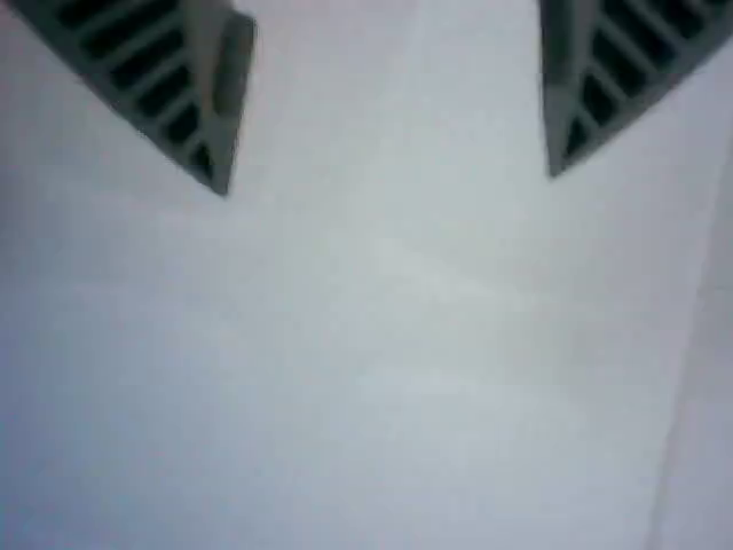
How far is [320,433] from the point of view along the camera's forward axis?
0.620ft

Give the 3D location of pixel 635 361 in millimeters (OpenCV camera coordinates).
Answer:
(111, 37, 207)

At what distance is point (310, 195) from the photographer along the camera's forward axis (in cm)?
19.6

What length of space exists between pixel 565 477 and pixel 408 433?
6.3 centimetres

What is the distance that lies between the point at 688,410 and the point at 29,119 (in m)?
0.272

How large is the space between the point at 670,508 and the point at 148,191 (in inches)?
9.17

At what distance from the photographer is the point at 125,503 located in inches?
7.02

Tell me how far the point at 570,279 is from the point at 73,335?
18.5 centimetres

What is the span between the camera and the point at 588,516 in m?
0.199

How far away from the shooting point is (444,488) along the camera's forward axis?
19.3cm

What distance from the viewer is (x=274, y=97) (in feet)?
0.645

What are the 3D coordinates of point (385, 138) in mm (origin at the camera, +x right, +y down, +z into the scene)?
(12, -50, 201)

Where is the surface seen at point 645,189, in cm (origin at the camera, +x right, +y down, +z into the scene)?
(11.9, -3.2, 21.4)

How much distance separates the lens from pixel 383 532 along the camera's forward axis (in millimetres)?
188

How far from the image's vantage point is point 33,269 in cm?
18.1

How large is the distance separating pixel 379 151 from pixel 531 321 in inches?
3.48

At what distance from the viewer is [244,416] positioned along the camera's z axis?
0.610ft

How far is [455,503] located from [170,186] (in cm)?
15.6
